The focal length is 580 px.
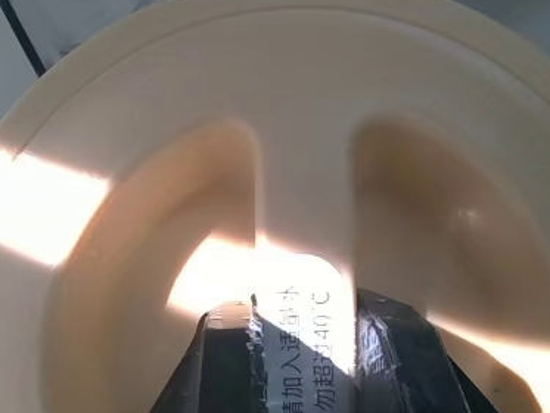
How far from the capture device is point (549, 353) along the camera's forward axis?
3.88 inches

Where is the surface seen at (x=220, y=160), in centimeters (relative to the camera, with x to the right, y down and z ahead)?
(-1.0, -0.8, 10.9)

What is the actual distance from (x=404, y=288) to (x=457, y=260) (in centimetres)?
1.1

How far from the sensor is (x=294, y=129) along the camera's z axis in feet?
0.335

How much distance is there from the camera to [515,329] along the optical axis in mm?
104

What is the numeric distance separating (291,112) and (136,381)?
0.197 feet

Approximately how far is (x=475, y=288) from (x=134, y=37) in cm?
7.9

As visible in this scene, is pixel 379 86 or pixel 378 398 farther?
pixel 379 86

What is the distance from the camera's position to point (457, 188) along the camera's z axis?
0.108m

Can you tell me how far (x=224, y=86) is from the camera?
106 mm

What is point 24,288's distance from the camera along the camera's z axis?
9.4 cm

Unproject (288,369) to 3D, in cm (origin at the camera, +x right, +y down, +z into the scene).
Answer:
(0.2, 2.4, 8.4)

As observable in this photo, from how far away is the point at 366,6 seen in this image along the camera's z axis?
0.112 meters

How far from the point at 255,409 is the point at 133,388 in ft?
0.180

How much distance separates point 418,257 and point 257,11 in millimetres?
55

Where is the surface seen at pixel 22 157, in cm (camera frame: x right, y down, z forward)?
(-4.5, -0.9, 10.3)

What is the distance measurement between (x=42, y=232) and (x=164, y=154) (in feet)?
0.083

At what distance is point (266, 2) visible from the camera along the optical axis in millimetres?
112

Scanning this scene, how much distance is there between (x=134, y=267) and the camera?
0.113 m

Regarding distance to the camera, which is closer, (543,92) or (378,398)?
(378,398)
